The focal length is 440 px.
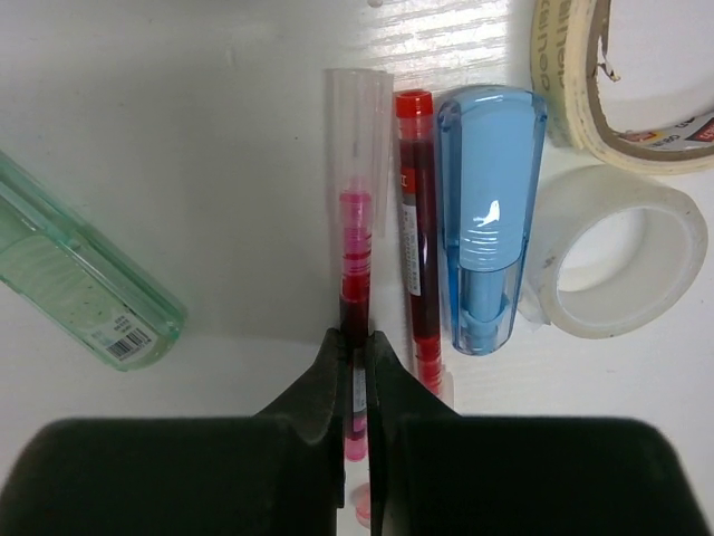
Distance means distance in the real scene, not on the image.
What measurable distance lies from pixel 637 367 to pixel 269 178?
0.158 metres

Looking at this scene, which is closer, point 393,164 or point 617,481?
point 617,481

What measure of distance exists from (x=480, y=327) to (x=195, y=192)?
0.094 m

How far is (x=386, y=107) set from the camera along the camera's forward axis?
4.41 inches

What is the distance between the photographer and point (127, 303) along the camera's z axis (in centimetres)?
12.2

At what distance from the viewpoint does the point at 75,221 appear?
0.116m

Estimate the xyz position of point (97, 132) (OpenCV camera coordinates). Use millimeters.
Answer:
(-66, -35, 108)

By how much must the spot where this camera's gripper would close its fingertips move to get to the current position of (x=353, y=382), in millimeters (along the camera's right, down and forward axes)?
(-1, 11, -14)

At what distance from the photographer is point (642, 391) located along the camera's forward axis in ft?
0.588

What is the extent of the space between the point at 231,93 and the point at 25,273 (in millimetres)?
71

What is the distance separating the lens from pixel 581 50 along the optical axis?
0.326 ft

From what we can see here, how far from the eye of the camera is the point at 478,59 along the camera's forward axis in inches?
4.30

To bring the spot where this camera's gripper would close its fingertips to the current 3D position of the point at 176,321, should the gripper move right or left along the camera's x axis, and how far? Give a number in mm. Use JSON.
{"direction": "left", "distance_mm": 54}

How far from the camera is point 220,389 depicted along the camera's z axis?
0.154m

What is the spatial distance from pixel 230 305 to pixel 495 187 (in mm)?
86

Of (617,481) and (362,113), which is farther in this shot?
(362,113)

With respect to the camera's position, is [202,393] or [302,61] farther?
[202,393]

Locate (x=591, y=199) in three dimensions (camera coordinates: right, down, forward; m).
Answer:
(0.063, -0.020, 0.119)

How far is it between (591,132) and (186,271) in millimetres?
116

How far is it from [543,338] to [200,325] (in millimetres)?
120

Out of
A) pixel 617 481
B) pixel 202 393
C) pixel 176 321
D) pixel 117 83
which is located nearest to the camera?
pixel 617 481

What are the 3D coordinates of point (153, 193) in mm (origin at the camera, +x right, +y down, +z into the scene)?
(-56, -21, 117)

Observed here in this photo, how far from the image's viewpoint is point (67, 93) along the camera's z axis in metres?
0.103

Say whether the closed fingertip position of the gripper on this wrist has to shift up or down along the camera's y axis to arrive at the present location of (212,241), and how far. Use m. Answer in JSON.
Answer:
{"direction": "up", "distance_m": 0.032}

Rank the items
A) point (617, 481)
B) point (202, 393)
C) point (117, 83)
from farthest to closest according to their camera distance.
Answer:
point (202, 393)
point (117, 83)
point (617, 481)

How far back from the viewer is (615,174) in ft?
0.395

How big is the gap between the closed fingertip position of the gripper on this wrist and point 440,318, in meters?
0.029
